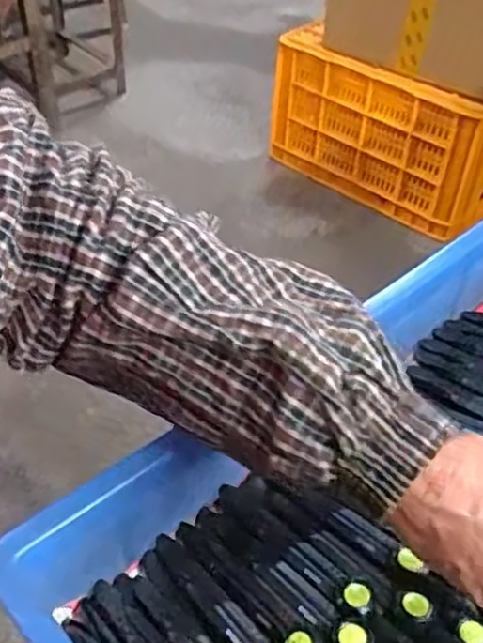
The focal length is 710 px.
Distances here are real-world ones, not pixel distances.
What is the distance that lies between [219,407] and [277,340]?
0.04m

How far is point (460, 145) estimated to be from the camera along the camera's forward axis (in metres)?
1.32

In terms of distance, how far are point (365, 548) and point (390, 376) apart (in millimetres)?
138

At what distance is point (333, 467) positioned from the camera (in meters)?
0.27

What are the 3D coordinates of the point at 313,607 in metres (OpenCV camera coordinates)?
(0.036, 0.144, 0.339)

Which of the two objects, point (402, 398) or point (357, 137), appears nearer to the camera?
point (402, 398)

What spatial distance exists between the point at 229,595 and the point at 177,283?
167mm

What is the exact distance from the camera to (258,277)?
30.3cm

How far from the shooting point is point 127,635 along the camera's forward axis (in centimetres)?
33.1

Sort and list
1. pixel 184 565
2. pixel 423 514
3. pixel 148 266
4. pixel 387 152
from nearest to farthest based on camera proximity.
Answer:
pixel 423 514 → pixel 148 266 → pixel 184 565 → pixel 387 152

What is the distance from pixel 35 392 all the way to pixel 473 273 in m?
0.77

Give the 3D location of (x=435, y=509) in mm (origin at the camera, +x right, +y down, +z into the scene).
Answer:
(70, 69, 251)

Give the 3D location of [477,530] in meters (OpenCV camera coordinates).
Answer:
(0.085, 0.076, 0.247)

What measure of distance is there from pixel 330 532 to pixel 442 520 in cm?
13.3

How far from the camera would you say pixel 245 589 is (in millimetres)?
347

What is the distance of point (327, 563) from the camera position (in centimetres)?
35.8

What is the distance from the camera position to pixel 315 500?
391 millimetres

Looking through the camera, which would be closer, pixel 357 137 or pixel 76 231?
pixel 76 231

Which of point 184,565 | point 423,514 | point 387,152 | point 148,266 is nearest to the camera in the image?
point 423,514

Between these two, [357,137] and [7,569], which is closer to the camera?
[7,569]

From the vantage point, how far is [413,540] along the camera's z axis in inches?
10.25

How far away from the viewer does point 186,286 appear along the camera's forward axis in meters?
0.29

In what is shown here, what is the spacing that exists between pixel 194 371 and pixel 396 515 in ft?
0.32
